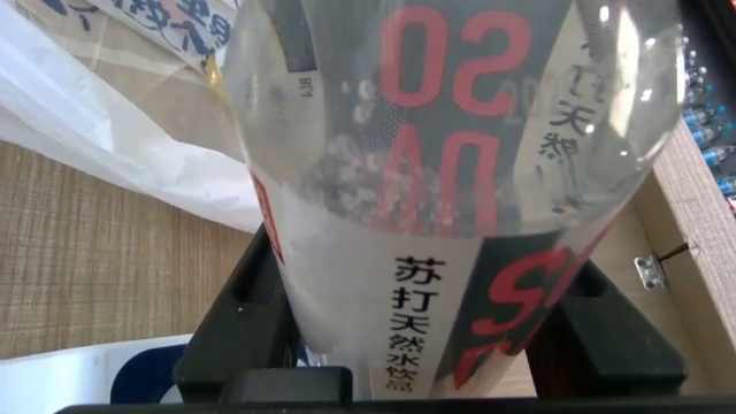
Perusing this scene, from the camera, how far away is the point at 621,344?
70mm

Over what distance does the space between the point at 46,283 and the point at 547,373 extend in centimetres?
18.4

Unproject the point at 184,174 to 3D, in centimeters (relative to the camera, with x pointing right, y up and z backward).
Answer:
(-7.0, 1.2, -14.3)

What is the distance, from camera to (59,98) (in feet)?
0.352

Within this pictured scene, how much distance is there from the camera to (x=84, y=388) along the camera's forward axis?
0.340ft

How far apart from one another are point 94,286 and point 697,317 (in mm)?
345

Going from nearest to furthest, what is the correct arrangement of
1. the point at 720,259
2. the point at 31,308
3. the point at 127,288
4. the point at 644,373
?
the point at 644,373, the point at 31,308, the point at 127,288, the point at 720,259

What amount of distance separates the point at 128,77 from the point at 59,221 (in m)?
0.090

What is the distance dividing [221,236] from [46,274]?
0.089m

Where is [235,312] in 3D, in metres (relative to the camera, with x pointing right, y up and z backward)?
(-0.027, -0.022, -0.077)

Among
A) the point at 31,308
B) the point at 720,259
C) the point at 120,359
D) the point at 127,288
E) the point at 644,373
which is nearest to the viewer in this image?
the point at 644,373

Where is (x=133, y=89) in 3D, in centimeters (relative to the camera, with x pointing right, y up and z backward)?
(-12.9, 6.5, -20.6)

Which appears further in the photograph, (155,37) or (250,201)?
(155,37)

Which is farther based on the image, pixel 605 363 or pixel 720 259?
pixel 720 259

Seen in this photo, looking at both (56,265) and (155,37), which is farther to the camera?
(155,37)

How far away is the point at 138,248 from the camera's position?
18.6 cm

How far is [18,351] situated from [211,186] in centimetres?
9.1

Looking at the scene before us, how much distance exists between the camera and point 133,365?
11.5 cm

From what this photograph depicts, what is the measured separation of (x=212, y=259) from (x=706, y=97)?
1.652m

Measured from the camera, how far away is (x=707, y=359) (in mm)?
234

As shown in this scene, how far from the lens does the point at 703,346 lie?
236 mm

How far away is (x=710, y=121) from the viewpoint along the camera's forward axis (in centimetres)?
122.4

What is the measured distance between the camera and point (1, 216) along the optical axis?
5.73 inches
